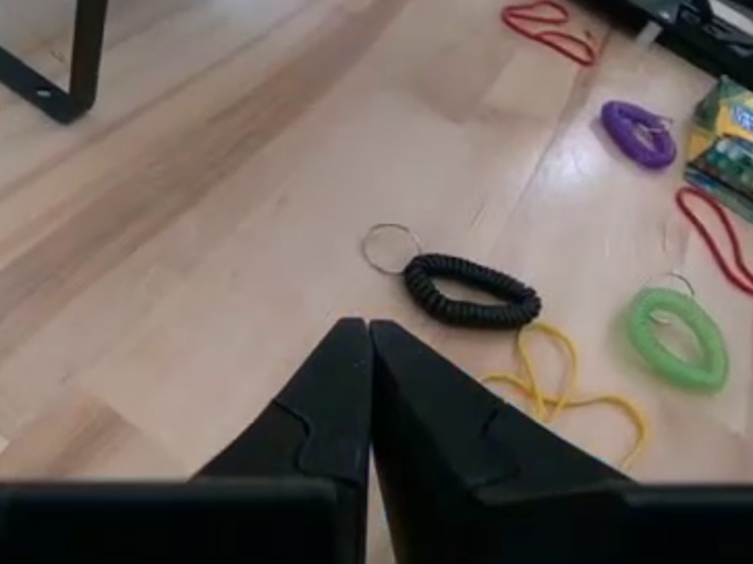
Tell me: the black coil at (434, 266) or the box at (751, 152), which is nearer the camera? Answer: The black coil, it seems.
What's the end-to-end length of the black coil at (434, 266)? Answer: Approximately 2.4 inches.
